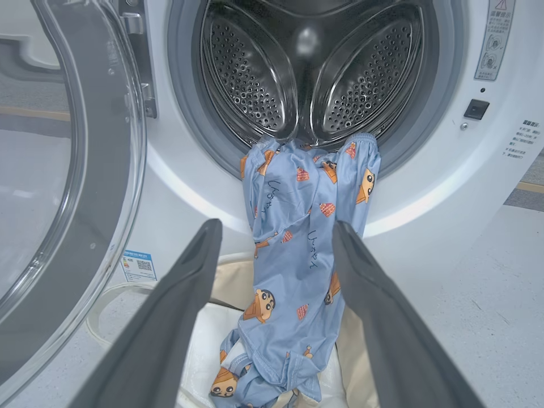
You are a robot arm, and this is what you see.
Of pixel (243, 362) and the door at pixel (100, 187), the one with the larger depth is pixel (243, 362).
Pixel (294, 227) sits 16 inches from the camera.
The distance between the camera and pixel (204, 379) comes out to 16 inches.
A string stretched from pixel (243, 362) to the door at pixel (100, 187) would measure 11 inches.
Measured from the camera, the closer of pixel (306, 314) and pixel (514, 202) is pixel (306, 314).
